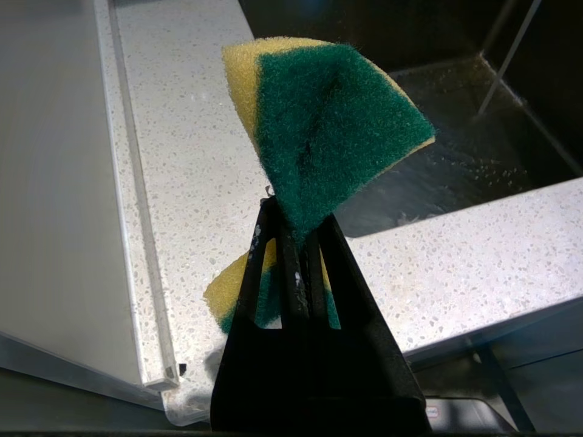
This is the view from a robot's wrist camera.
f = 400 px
which one closer to camera, the spot at pixel (444, 31) or the spot at pixel (458, 271)? Answer: It looks like the spot at pixel (458, 271) is nearer.
Depth of the spot at pixel (546, 241) from the viewer, in centimeters? A rough figure will do. Answer: The depth is 38 centimeters.
Depth to the spot at pixel (412, 309), please. [centimeters] A rough figure will do. Answer: About 34 centimeters from the camera.
Please tell me the depth of the spot at pixel (454, 238) as seen from the camera. [centimeters] A rough figure will do. Answer: The spot at pixel (454, 238) sits about 38 centimeters away.
Find the distance between the spot at pixel (487, 260) and the camera. [centimeters] A rough figure will do. Answer: About 37 centimeters.
The spot at pixel (511, 306) is how far from the camera, in centimeters? A rough figure will do. Answer: Around 35 centimeters.
From the spot at pixel (454, 238), how far is the spot at pixel (546, 241), in centimeters? A rough figure will do. Answer: It comes to 9 centimeters.
